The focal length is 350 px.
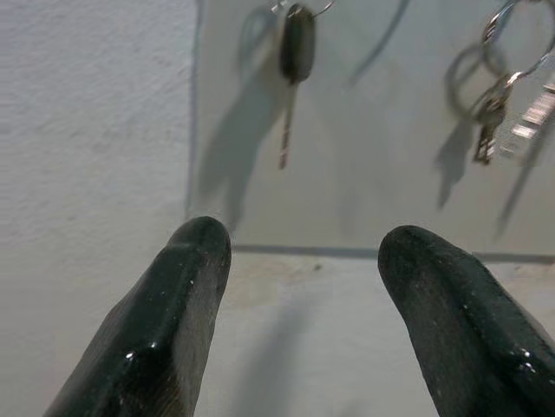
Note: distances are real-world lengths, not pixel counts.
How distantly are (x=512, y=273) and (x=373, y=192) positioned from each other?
164 mm

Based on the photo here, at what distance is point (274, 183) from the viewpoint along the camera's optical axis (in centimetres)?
23.3

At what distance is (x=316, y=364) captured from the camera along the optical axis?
323 mm

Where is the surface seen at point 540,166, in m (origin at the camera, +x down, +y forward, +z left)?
(-0.032, 0.258, -0.190)

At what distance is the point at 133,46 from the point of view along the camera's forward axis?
0.630 feet

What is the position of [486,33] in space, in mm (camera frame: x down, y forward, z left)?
(-105, 209, -122)

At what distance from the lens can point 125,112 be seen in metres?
0.206

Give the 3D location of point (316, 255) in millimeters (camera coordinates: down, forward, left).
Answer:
(34, 267, -27)

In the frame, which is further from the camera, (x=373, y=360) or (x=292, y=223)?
(x=373, y=360)

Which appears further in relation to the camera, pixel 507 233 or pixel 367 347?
pixel 367 347

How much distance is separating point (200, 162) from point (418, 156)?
14.4 cm

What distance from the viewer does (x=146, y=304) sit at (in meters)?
0.063

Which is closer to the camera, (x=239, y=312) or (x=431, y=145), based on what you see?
(x=431, y=145)

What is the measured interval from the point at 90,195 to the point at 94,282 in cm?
6.9

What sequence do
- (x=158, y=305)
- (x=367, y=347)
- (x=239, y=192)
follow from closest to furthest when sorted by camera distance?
(x=158, y=305) → (x=239, y=192) → (x=367, y=347)

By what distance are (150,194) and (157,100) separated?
6.0cm

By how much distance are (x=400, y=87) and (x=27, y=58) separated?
211 mm

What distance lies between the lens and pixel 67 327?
265 millimetres

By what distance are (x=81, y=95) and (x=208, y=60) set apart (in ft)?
0.246

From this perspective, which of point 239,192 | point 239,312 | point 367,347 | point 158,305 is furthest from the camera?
point 367,347

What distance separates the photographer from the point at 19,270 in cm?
23.9

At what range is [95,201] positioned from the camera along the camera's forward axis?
0.741ft

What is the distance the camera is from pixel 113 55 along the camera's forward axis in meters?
0.192
